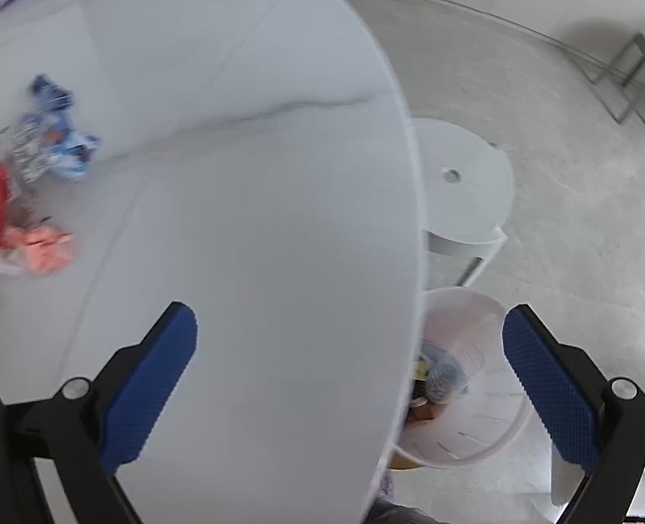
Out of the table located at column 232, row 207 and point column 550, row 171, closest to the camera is the table located at column 232, row 207.
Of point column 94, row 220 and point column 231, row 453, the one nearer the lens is point column 231, row 453.
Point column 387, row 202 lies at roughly 11.5 inches from the camera.
